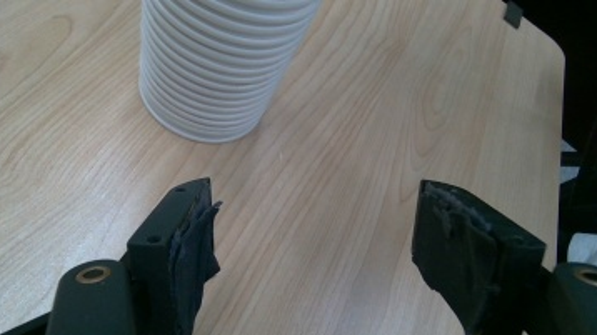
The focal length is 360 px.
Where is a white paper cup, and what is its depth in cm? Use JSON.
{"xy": [220, 45], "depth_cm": 14.0}
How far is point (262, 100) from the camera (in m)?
0.186
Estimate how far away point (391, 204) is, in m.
0.225
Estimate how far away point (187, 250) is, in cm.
8.1
